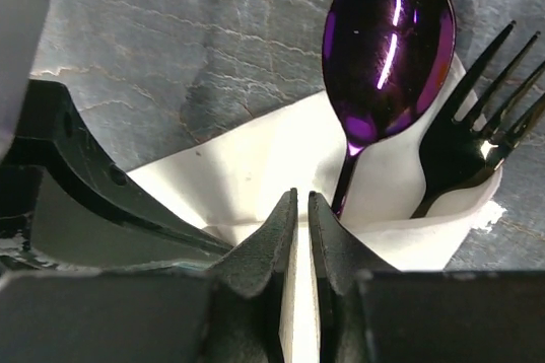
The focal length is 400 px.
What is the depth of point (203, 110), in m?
0.173
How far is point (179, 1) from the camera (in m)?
0.155
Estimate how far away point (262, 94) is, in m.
0.155
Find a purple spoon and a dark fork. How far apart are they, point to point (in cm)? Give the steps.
Purple spoon: pixel (389, 33), depth ≈ 11.0 cm
Dark fork: pixel (462, 155), depth ≈ 12.3 cm
Difference across the image ≈ 4.3 cm
Depth difference = 12.3 − 11.0 = 1.3 cm
Distance = √(difference across the image² + depth difference²) = √(4.3² + 1.3²) = 4.5 cm
